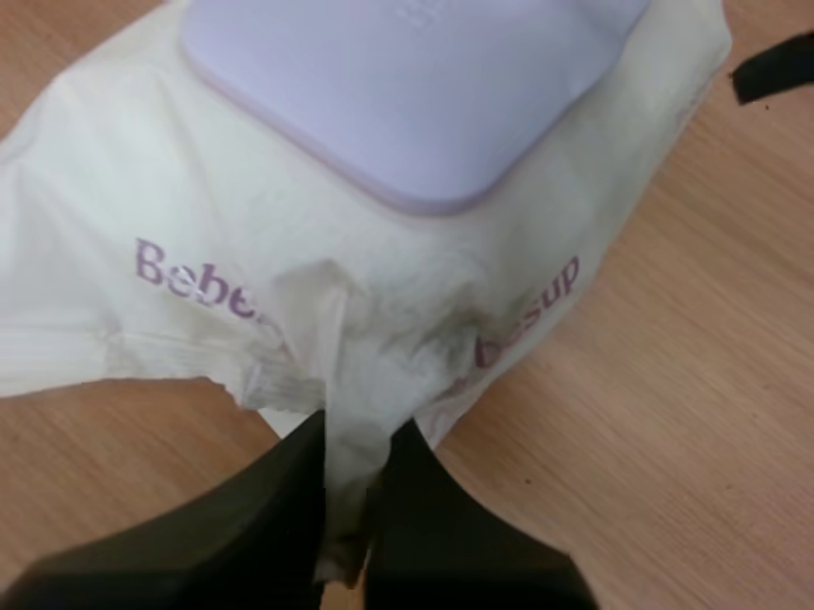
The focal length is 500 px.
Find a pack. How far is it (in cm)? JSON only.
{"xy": [192, 216], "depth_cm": 9.5}
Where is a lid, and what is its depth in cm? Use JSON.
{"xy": [407, 89], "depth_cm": 8.9}
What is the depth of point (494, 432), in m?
0.15
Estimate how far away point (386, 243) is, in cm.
8.7
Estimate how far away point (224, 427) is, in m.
0.14
